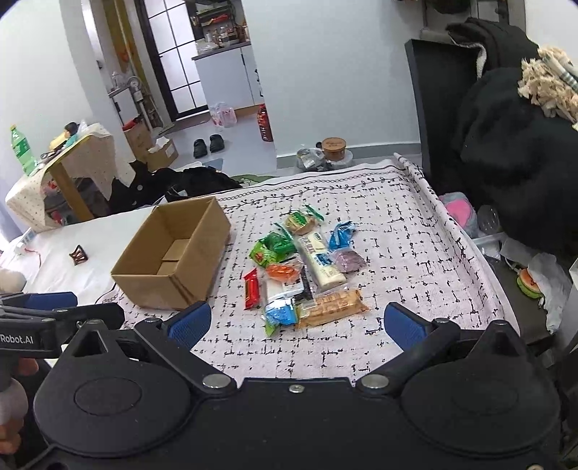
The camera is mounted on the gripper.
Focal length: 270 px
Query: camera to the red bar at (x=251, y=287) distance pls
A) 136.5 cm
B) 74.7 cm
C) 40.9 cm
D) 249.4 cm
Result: C
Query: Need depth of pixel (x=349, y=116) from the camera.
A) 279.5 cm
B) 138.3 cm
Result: B
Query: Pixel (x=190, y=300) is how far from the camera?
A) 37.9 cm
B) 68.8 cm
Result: A
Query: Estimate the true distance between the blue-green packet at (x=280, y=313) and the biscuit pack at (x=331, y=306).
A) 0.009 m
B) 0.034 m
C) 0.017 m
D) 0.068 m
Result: D
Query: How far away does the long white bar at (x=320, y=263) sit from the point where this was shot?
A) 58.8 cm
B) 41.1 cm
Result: B
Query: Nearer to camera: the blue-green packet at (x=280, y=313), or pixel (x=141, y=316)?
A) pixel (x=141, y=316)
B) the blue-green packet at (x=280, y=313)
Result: B
